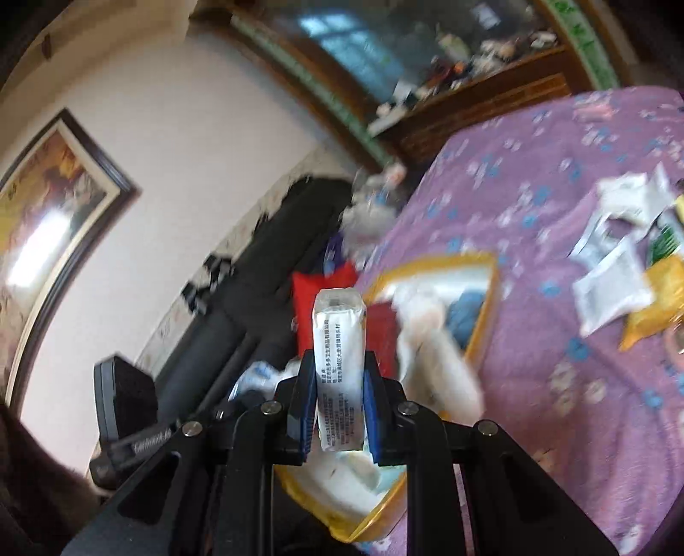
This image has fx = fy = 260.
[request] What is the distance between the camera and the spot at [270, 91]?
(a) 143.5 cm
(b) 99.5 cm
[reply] a
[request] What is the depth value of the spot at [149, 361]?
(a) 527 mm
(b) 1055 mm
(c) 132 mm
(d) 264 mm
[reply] b
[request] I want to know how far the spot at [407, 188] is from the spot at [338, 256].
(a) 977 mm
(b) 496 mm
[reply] b
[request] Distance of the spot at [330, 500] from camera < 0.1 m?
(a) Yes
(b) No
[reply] b
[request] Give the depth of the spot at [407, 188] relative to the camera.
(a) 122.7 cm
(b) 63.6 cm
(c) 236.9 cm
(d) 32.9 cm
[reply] a
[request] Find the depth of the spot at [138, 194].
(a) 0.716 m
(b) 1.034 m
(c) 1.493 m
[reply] b
